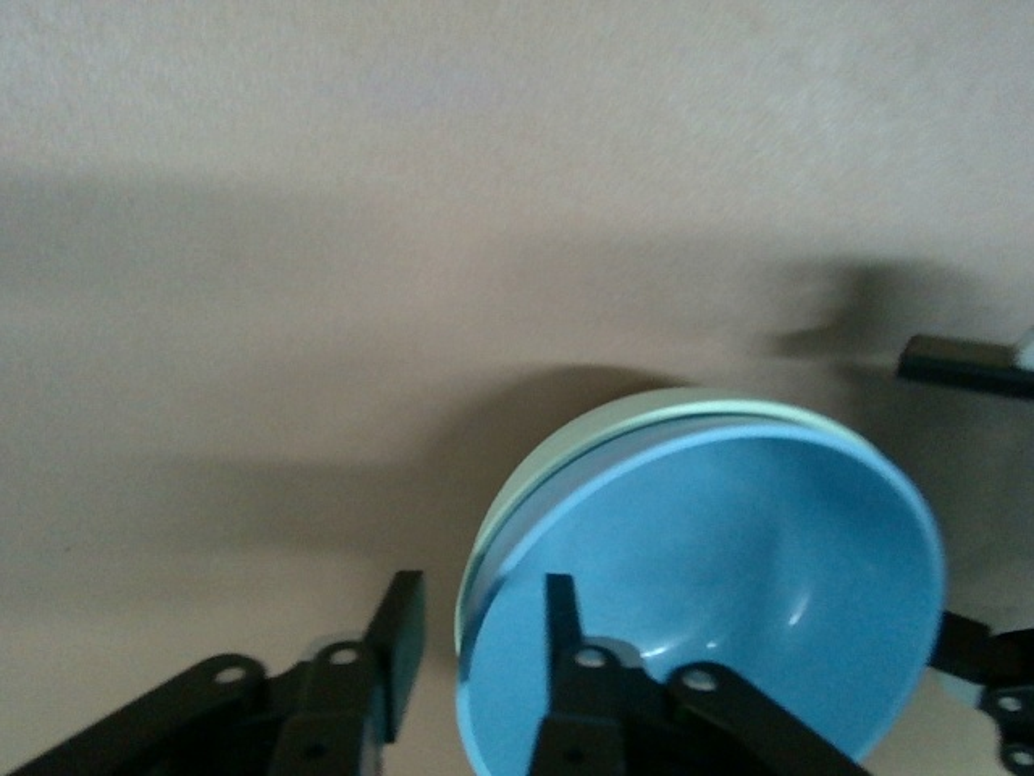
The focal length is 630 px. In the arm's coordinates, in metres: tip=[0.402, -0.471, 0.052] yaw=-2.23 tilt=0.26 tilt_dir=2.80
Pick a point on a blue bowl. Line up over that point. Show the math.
Blue bowl: pixel (763, 548)
Going straight down, the gripper lands at: (478, 518)
Offset right in the image ≈ 0.097 m
Offset up in the image ≈ -0.009 m
Image right, in the arm's axes = (cos(yaw), sin(yaw)) = (cos(-2.23), sin(-2.23)) = (-0.612, -0.790)
Image up, in the arm's axes = (-sin(yaw), cos(yaw)) = (0.790, -0.612)
Move = offset right · image right + offset up · image up = 0.097 · (-0.612, -0.790) + (-0.009) · (0.790, -0.612) = (-0.066, -0.071) m
Target = tip + move = (0.402, -0.471) + (-0.066, -0.071) = (0.336, -0.542) m
Length of the move = √((-0.066)² + (-0.071)²) = 0.097 m
Already lined up (within 0.02 m)? 0.097 ≥ 0.02, so no
